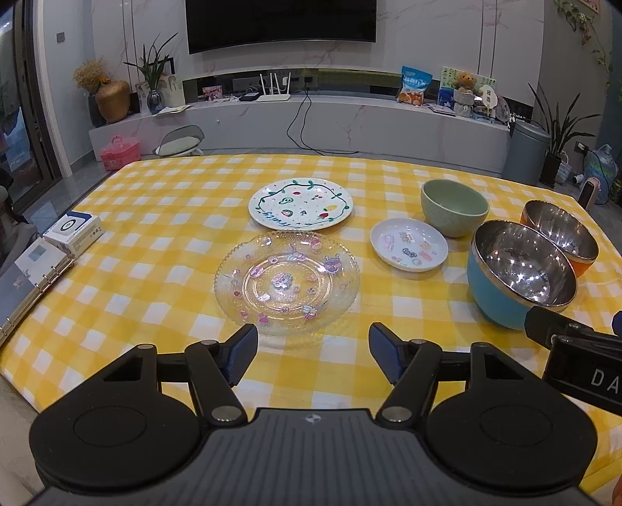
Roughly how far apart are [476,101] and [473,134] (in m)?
0.249

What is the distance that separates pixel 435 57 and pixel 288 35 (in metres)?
0.922

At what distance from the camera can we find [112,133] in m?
1.751

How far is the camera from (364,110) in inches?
58.25

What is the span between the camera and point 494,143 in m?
1.406

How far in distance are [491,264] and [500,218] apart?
21.0 cm

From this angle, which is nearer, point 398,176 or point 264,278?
point 264,278

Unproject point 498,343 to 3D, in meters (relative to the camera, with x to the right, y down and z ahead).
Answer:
(0.184, 0.081, 0.234)

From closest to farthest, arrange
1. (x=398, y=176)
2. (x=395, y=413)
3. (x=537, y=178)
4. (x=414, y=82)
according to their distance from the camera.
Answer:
(x=395, y=413) → (x=398, y=176) → (x=537, y=178) → (x=414, y=82)

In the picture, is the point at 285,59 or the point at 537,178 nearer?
the point at 537,178

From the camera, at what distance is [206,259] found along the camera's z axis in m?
0.331

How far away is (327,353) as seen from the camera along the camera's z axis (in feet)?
0.785

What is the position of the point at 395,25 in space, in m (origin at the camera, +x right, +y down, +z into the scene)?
(0.514, -1.429, 1.269)

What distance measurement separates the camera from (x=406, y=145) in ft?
5.150

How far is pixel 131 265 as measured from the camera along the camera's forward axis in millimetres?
324

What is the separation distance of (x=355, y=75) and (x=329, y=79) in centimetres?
17.0

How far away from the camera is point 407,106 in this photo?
4.888 feet

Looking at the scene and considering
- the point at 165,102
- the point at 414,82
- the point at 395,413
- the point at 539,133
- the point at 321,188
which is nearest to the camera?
the point at 395,413

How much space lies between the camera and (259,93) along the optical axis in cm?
165.0

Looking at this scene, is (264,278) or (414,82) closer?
(264,278)

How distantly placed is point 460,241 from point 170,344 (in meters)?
0.367

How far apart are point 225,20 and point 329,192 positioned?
1.765m

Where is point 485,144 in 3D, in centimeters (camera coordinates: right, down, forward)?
(106.5, -71.0, 143.1)
